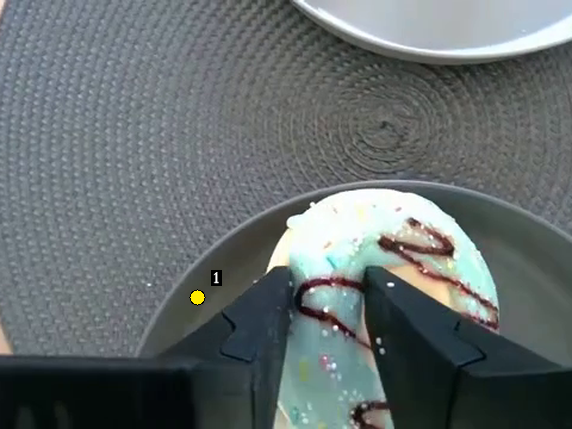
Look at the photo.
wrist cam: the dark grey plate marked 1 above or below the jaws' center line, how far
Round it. 3 centimeters down in the tool frame.
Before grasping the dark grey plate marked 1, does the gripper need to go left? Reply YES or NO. YES
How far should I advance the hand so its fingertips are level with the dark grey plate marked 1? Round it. About 4 centimeters, forward only.
